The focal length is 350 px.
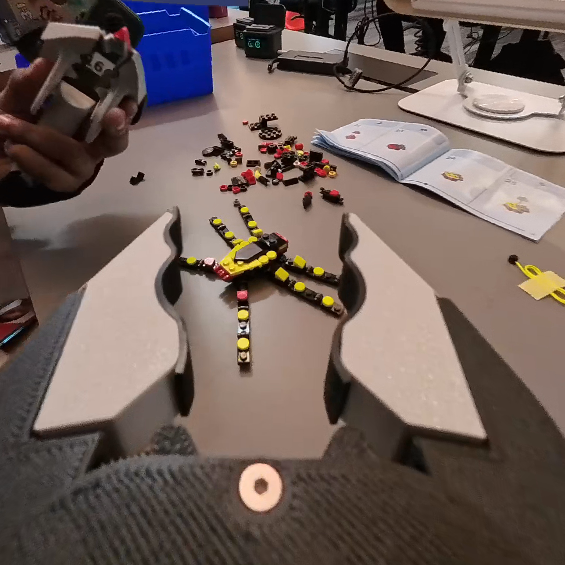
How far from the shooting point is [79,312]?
0.082 metres

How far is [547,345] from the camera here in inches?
9.55

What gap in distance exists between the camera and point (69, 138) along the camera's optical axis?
250 mm

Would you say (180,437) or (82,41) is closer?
(180,437)

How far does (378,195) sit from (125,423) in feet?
1.118

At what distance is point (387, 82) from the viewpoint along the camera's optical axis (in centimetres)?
58.4

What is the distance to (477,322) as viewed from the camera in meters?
0.256

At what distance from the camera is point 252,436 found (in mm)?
207

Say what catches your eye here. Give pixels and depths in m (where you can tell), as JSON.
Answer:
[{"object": "spider-like lego model", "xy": [252, 259], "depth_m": 0.271}, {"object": "yellow tie", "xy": [552, 291]}, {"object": "blue bin", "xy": [174, 54], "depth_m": 0.501}, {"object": "open instruction booklet", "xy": [443, 173], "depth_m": 0.372}, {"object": "grey table", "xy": [478, 291], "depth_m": 0.273}, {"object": "white stand", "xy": [502, 109], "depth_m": 0.462}]

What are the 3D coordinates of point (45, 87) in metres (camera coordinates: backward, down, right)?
(-0.201, -0.123, -0.150)

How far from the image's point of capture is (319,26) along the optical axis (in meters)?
2.262

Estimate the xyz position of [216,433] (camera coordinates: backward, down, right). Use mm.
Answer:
(-208, 82, -38)

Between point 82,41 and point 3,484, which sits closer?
point 3,484

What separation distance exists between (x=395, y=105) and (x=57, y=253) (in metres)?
0.491

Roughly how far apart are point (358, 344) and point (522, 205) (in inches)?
13.62

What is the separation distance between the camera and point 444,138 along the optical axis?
40.9cm

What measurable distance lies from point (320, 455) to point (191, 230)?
21.8cm
